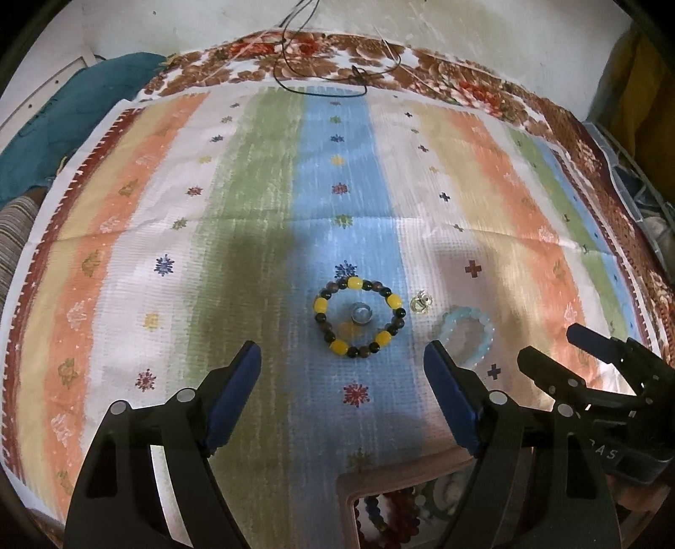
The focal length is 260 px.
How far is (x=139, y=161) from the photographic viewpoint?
29.5cm

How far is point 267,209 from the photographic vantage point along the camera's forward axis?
0.274 meters

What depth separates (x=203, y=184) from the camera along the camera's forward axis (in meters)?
0.282

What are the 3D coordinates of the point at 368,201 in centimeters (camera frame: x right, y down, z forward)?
(3.1, -9.1, 29.6)

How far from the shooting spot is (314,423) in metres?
0.179

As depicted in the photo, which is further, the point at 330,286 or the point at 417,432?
the point at 330,286

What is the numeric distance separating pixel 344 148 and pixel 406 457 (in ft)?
1.254

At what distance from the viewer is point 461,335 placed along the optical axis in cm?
22.9

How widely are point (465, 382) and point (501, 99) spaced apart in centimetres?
89.2

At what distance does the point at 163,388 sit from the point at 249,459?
0.093 m

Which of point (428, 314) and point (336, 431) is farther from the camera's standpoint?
point (428, 314)

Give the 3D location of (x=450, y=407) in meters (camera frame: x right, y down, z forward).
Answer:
(0.040, 0.048, 0.082)

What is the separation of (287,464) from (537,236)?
43.4 centimetres

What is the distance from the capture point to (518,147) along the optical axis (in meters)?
0.466

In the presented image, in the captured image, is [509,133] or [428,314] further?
[509,133]

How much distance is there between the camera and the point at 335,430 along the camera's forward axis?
178 mm

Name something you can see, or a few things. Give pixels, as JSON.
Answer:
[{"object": "box", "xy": [405, 507]}, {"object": "yellow-and-dark bracelet", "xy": [359, 317]}]

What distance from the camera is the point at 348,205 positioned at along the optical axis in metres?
0.290
